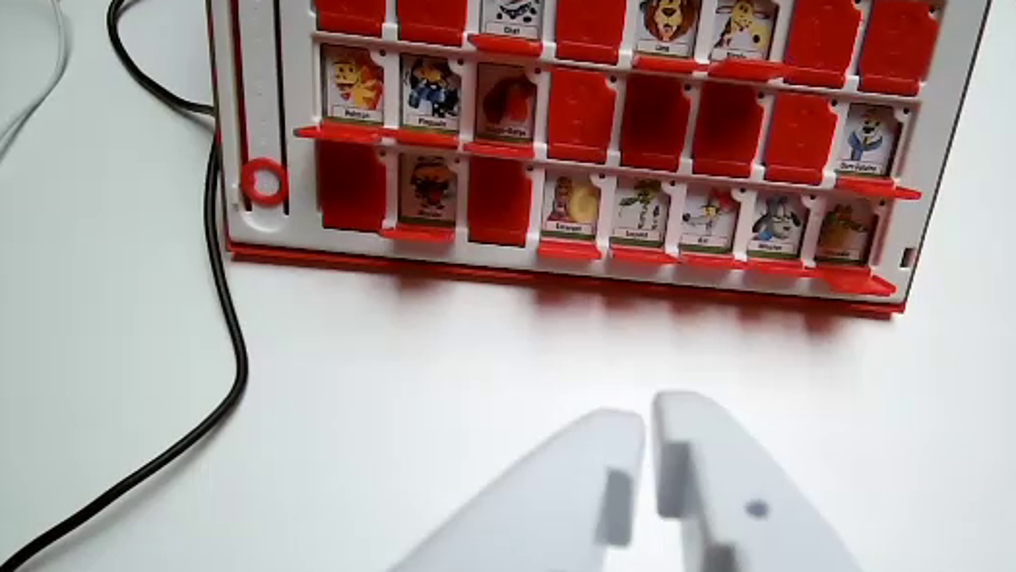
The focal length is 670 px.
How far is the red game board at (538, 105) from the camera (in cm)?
27.7
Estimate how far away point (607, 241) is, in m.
0.302
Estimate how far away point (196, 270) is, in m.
0.297
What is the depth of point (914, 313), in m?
0.327
